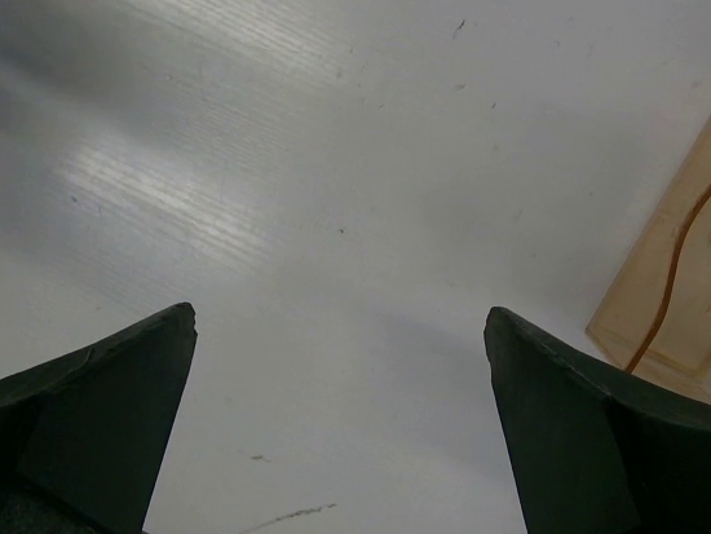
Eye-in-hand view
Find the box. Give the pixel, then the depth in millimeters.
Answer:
(689, 270), 269 millimetres
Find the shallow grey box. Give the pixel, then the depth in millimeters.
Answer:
not in this picture
